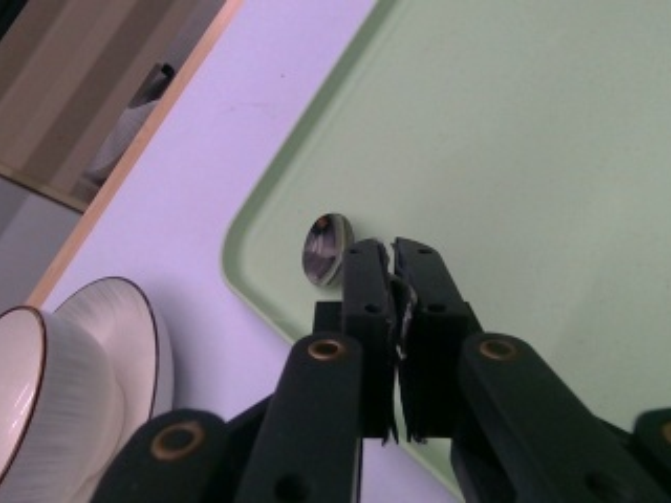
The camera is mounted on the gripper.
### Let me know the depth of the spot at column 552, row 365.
Around 151 millimeters

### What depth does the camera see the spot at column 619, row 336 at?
Around 143 millimeters

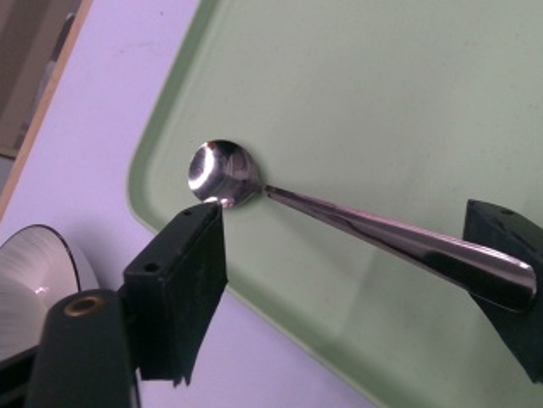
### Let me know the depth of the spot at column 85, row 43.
Around 357 millimeters

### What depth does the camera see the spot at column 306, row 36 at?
Around 190 millimeters

